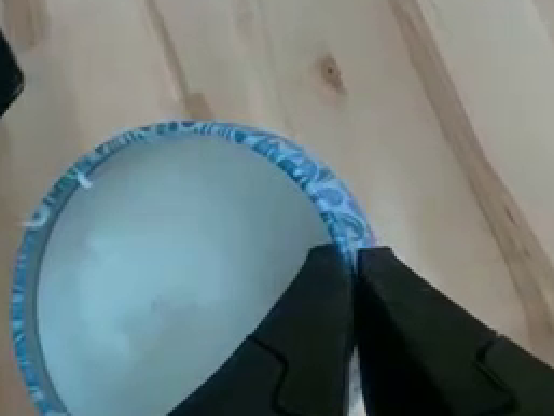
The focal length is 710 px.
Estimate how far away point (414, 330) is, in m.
0.077
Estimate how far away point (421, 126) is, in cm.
30.8
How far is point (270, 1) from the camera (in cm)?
33.6
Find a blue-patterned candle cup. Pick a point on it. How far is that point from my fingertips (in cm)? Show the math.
Where the fingertips would meet: pixel (365, 287), depth ≈ 10.9 cm
Blue-patterned candle cup: pixel (179, 223), depth ≈ 12.2 cm
Ahead = object depth − fingertip depth = 12.2 − 10.9 = 1.3 cm
Right of the fingertips ≈ -3.1 cm
Down from the fingertips ≈ -0.9 cm
Straight-line distance = √(ahead² + right² + down²) = √(1.3² + (-3.1)² + (-0.9)²) = 3.5 cm
